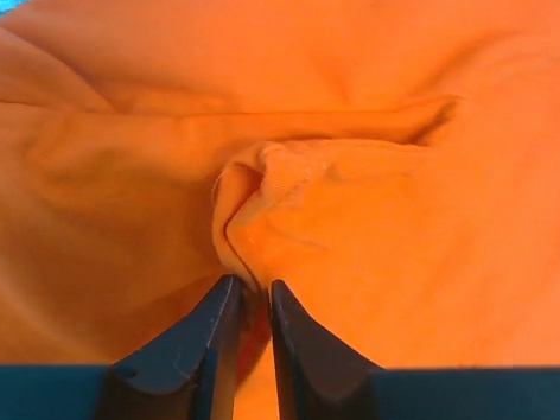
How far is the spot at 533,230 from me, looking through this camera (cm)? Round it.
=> 19
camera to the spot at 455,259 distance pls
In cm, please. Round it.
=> 18
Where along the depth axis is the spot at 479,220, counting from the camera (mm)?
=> 178
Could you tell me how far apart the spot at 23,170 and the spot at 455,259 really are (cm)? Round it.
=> 15
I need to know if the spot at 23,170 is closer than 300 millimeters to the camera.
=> Yes.
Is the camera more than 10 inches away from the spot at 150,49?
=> No.
